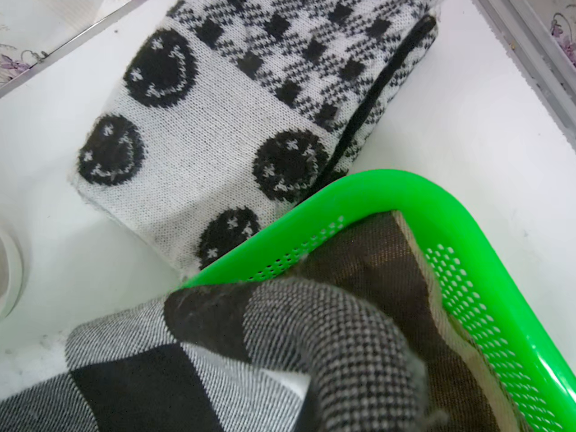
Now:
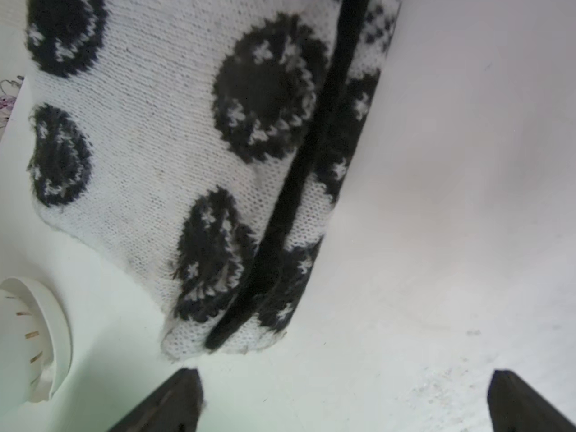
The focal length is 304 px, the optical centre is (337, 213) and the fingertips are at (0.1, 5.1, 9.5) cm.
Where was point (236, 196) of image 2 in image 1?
[259, 215]
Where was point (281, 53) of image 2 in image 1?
[304, 150]
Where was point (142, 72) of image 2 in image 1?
[207, 124]
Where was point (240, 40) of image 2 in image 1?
[280, 132]
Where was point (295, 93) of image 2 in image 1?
[308, 173]
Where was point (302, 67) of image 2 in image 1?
[314, 162]
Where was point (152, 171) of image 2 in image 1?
[194, 184]
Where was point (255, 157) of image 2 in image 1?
[276, 197]
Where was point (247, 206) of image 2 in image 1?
[265, 223]
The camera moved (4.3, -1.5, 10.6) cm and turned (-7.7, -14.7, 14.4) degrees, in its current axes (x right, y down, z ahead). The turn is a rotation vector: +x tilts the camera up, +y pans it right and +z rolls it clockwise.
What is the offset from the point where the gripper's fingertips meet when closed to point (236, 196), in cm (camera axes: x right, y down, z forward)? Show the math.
Same point in image 1: (259, 215)
Lens distortion: small
With the camera's turn undone = (259, 215) rotated by (7.7, 14.7, -14.4) degrees = (336, 184)
Disparity in x = 336 − 236 = 100 px
Pixels from centre = 336 − 337 = -1 px
Depth = (focal length × move right − pixels from centre × move ahead) ÷ disparity = (304 × 4.3 − (-1) × 10.6) ÷ 100 = (1307.2 − (-10.6)) ÷ 100 = 1317.8 ÷ 100 = 13.2 cm
Right of the camera = (x − centre x) × depth ÷ focal length = (236 − 337) × 13.2 ÷ 304 = -4.4 cm
Down from the camera = (y − centre y) × depth ÷ focal length = (196 − 213) × 13.2 ÷ 304 = -0.7 cm
From the fingertips = (right, down, depth) − fingertips = (-4.4, -0.7, 13.2) − (0.1, 5.1, 9.5) = (-4.5, -5.8, 3.7) cm
Would the fingertips close on that exact spot? no
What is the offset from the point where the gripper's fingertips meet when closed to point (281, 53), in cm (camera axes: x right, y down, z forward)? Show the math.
Same point in image 1: (304, 150)
Lens distortion: small
With the camera's turn undone = (304, 150) rotated by (7.7, 14.7, -14.4) degrees = (361, 107)
Disparity in x = 361 − 281 = 80 px
Pixels from centre = 361 − 337 = 24 px
Depth = (focal length × move right − pixels from centre × move ahead) ÷ disparity = (304 × 4.3 − 24 × 10.6) ÷ 80 = (1307.2 − 254.4) ÷ 80 = 1052.8 ÷ 80 = 13.2 cm
Right of the camera ≈ -2.4 cm
Down from the camera ≈ -6.5 cm
From the fingertips = (right, down, depth) − fingertips = (-2.4, -6.5, 13.2) − (0.1, 5.1, 9.5) = (-2.5, -11.6, 3.7) cm
Would the fingertips close on that exact spot? no
